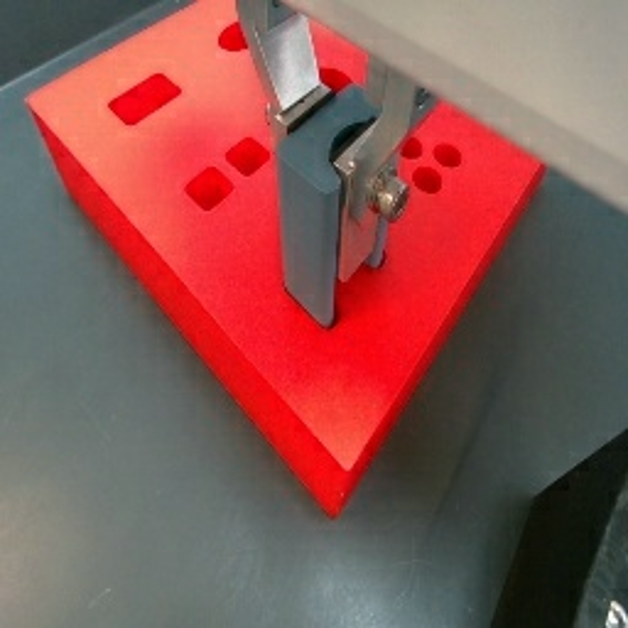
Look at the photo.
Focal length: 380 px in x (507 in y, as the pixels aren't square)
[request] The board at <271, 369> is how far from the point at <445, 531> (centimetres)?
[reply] roughly 9.4 centimeters
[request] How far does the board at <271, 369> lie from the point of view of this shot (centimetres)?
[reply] roughly 13.8 centimeters
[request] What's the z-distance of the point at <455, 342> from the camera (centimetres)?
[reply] roughly 20.6 centimeters
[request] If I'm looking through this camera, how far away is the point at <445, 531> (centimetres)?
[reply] roughly 16.3 centimeters
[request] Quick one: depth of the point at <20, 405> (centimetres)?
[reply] roughly 17.9 centimeters
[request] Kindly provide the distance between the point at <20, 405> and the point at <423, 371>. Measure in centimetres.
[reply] roughly 18.9 centimeters
